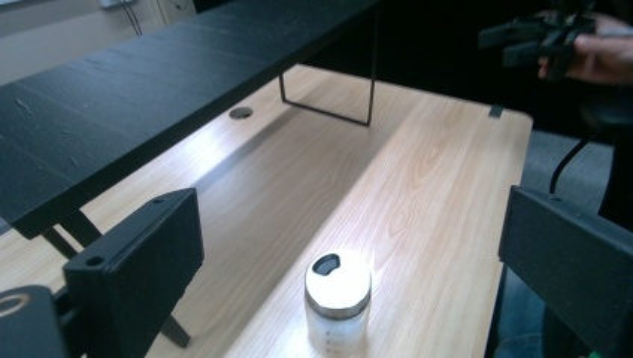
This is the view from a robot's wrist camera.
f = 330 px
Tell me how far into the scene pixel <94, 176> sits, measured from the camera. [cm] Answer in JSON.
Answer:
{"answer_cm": 24.4}
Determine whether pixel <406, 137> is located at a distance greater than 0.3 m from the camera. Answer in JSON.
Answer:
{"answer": true}
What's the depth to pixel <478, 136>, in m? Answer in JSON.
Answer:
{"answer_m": 0.643}
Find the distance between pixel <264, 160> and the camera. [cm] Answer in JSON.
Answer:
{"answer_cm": 62.2}
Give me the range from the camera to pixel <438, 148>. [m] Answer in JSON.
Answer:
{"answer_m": 0.620}
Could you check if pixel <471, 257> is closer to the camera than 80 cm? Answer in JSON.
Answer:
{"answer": true}
